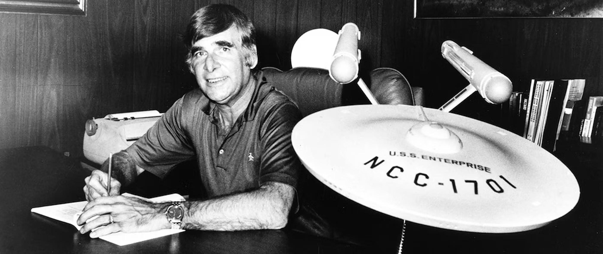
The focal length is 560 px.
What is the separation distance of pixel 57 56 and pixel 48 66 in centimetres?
5

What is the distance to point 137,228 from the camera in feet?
4.04

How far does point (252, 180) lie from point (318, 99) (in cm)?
31

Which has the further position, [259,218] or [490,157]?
[259,218]

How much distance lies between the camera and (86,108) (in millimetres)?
2230

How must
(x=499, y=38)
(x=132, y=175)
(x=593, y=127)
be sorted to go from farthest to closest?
1. (x=499, y=38)
2. (x=593, y=127)
3. (x=132, y=175)

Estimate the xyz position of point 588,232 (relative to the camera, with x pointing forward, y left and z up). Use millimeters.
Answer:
(1674, -852, -312)

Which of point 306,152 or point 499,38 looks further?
point 499,38

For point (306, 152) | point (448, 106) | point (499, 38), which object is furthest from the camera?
point (499, 38)

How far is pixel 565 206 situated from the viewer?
0.70m

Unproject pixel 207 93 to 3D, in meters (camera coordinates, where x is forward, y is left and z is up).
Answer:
(1.76, 0.29, 0.10)

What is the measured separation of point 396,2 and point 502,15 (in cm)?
76

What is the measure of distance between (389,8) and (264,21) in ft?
2.78

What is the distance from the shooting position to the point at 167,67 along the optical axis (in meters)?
2.43

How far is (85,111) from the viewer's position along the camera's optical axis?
2.23 metres

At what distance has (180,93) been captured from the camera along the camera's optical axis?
8.18 feet

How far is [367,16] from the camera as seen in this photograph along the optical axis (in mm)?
3135

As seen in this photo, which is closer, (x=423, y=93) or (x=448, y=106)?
(x=448, y=106)

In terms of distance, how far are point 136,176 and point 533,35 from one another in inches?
70.1

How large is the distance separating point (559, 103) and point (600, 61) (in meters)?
0.39

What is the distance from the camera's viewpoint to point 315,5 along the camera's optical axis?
293 centimetres

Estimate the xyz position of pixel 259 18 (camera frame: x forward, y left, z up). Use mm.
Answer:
(2699, 199, 517)

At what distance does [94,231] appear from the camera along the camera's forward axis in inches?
46.8
